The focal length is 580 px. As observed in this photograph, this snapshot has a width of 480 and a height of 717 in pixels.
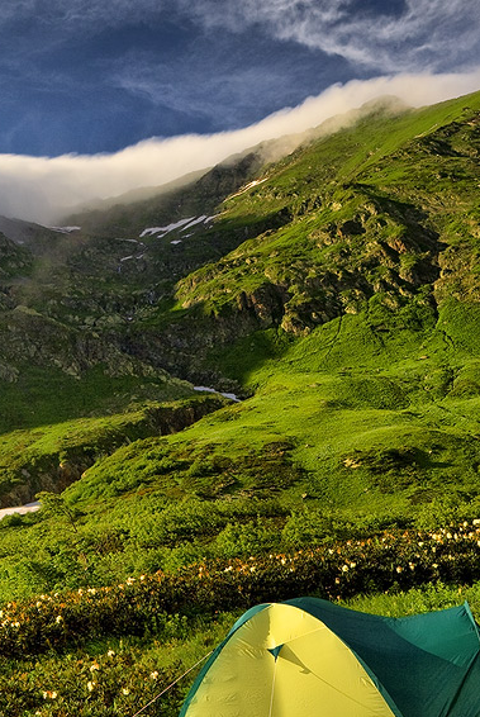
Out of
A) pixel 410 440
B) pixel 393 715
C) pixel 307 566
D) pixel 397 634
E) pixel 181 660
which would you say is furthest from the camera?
pixel 410 440

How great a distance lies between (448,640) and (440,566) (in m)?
10.8

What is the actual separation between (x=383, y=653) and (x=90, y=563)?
18105mm

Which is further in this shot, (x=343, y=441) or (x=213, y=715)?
(x=343, y=441)

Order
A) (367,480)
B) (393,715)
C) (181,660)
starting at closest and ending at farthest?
(393,715) → (181,660) → (367,480)

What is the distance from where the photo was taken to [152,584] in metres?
20.4

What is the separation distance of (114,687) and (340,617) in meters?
5.85

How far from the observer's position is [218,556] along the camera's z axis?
86.4 ft

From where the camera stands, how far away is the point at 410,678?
12448 millimetres

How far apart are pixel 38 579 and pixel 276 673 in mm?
15838

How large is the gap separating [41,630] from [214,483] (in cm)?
3189

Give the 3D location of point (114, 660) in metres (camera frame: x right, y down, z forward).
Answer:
(-3.42, 8.23, 15.81)

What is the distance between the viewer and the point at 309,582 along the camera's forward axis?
22.1 metres

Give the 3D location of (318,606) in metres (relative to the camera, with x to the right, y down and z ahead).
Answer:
(1.72, 5.51, 13.06)

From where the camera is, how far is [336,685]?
11.8 m

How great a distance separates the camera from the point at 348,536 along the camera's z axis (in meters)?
30.0

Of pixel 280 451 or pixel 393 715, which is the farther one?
pixel 280 451

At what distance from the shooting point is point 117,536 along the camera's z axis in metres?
32.9

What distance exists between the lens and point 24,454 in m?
73.9

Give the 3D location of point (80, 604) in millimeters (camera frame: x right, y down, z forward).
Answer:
(-5191, 8021, 18759)

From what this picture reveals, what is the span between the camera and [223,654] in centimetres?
1250

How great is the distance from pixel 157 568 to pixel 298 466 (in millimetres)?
28671

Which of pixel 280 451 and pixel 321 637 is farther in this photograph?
pixel 280 451
